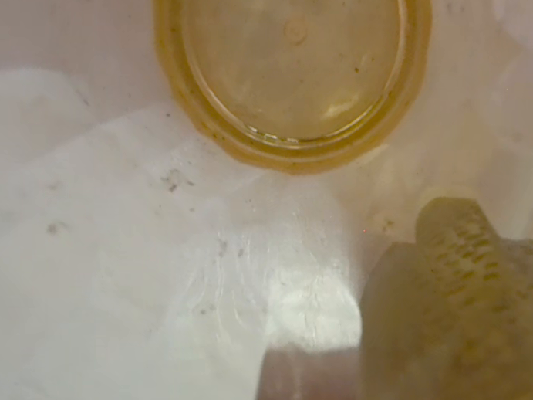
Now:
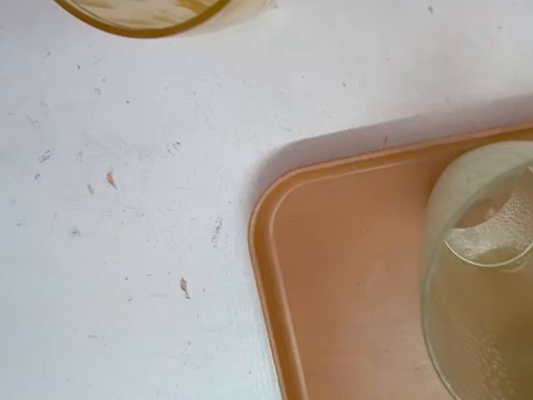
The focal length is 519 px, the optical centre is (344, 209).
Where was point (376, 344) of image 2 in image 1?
out of view
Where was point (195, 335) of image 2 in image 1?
out of view
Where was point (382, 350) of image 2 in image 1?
out of view
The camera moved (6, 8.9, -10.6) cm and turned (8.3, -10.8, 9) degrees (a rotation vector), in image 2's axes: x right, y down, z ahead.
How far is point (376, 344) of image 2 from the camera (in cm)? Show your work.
Match in image 1: out of view, so can't triangulate
Depth by eye ≈ 26.9 cm
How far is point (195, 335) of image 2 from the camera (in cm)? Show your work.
Match in image 1: out of view, so can't triangulate
Depth by eye ≈ 28.0 cm
